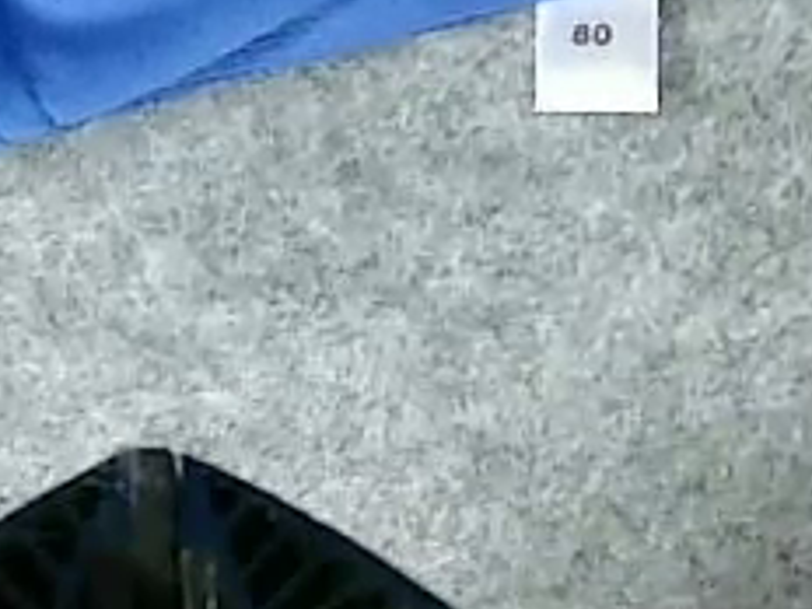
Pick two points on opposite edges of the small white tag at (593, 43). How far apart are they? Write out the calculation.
Physical size ≈ 1.4 cm
Endpoints: (537, 43), (656, 43)
Size in pixels = 656 - 537 = 119 px
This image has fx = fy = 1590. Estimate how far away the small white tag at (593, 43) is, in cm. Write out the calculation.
Depth = focal length × physical size / size in pixels = 1590 × 1.4 / 119 = 18.7 cm
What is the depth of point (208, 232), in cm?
20.0
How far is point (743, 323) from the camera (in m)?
0.202
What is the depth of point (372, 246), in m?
0.200
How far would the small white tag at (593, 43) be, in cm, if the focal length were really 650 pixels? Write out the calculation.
Depth = focal length × physical size / size in pixels = 650 × 1.4 / 119 = 7.6 cm
